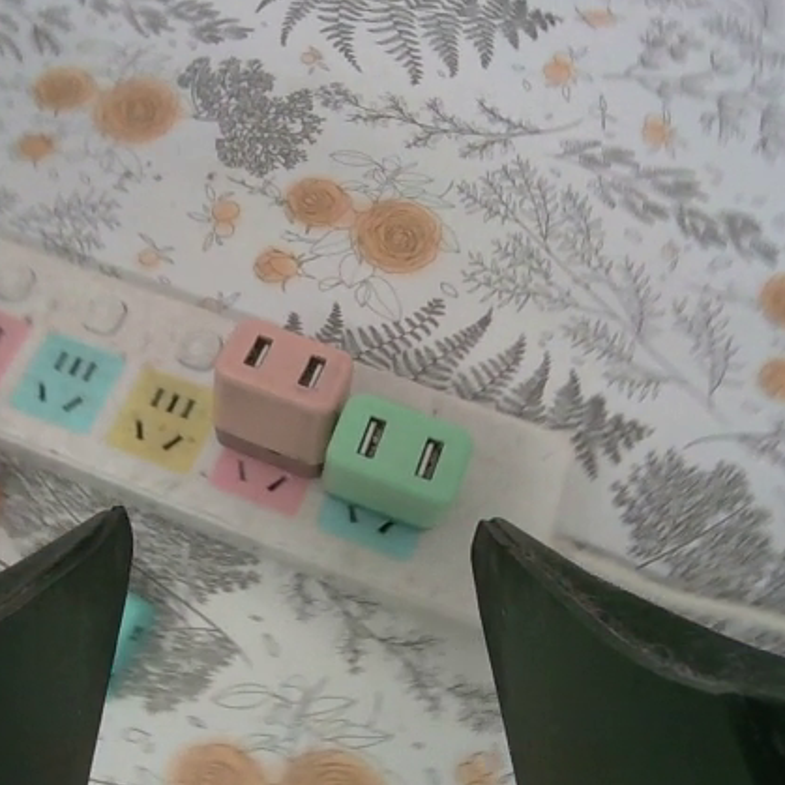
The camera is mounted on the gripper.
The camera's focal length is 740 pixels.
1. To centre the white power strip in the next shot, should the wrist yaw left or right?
right
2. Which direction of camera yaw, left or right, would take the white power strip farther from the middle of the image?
left
